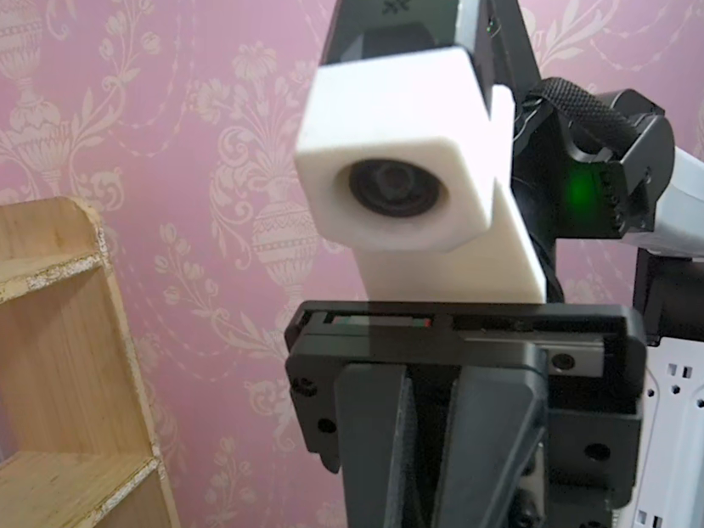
Query: Kindly provide the distance between the surface at (487, 208) and the surface at (309, 376).
Result: 76 mm.
Query: closest to cam between the surface at (309, 376) and the surface at (283, 182)?
Result: The surface at (309, 376).
Query: Tell me the distance between the camera and the surface at (487, 208).
Result: 118 mm.
Query: How far is the surface at (244, 462) from where the picture was taken?
Result: 766 mm.
Query: delta depth the surface at (15, 510) vs the surface at (701, 179)?
Result: 181 mm.
Query: Please determine how far apart the surface at (15, 510) and the surface at (701, 179) are.
Result: 639 mm.
